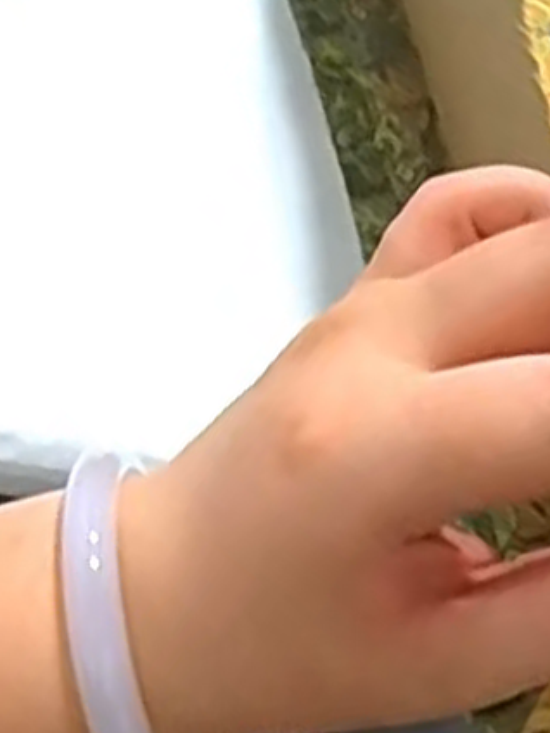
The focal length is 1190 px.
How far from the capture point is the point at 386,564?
8.94 inches

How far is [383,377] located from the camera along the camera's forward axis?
0.220 meters

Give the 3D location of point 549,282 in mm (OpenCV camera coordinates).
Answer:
(48, -15, 216)

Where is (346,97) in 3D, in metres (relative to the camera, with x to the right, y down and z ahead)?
(0.031, -0.114, 0.501)

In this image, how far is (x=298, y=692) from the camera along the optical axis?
9.94 inches

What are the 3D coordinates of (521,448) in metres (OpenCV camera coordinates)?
(0.039, 0.012, 0.200)

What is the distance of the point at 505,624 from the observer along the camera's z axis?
0.765 feet

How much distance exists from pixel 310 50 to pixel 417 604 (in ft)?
1.089

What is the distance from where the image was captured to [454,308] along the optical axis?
8.67 inches

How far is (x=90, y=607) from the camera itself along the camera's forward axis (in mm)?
264

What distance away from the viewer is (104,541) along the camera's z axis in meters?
0.271

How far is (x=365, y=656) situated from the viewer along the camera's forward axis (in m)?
0.237

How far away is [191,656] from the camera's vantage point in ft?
0.843
